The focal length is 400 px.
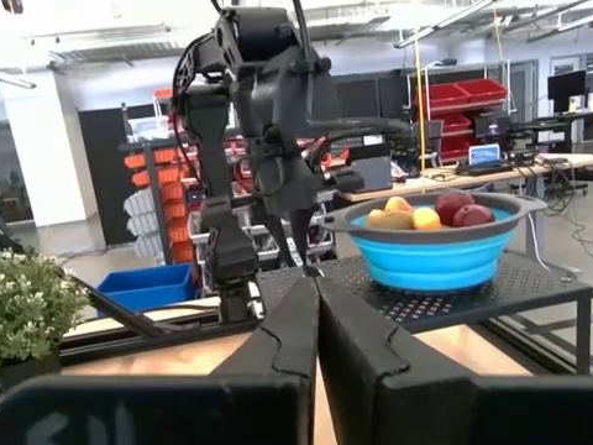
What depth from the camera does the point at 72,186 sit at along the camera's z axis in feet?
15.97

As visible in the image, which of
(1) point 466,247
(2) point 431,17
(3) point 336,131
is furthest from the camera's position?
(2) point 431,17

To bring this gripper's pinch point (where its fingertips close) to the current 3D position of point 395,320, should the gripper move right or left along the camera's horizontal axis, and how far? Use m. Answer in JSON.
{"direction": "right", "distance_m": 0.091}

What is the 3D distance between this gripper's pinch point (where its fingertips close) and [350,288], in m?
0.38

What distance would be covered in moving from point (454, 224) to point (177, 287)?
1.98m

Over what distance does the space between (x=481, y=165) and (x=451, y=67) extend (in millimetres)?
3063

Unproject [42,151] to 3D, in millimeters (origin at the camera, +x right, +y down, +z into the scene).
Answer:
(-3157, -881, 4736)

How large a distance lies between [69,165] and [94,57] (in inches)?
52.86

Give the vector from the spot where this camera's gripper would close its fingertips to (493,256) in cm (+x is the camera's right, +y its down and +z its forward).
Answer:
(19.5, 1.6, 30.7)

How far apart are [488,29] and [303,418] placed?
20.639ft

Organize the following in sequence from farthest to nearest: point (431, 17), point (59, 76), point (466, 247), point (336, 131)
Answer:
point (431, 17), point (59, 76), point (466, 247), point (336, 131)

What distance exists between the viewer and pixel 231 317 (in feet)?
2.24

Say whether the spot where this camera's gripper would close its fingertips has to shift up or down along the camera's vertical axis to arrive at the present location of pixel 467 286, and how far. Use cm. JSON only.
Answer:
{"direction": "down", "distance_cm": 4.7}

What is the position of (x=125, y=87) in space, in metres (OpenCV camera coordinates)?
(-2.165, -1.704, 4.891)

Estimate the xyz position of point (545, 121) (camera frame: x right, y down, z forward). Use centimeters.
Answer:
(297.8, -120.9, 494.7)

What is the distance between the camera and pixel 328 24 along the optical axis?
4.89 metres

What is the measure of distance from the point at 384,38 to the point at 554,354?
17.604ft

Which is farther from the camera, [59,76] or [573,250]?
[59,76]

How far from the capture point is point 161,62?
4.91 metres

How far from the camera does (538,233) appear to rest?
9.645 feet

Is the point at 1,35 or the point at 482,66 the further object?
the point at 482,66

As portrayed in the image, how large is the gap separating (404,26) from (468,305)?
5.50 metres

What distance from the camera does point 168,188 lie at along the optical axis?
8.906ft

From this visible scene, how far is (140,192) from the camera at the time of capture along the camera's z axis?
2682 mm

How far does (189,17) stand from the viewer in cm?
454.2

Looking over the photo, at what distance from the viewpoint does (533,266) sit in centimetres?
47.7
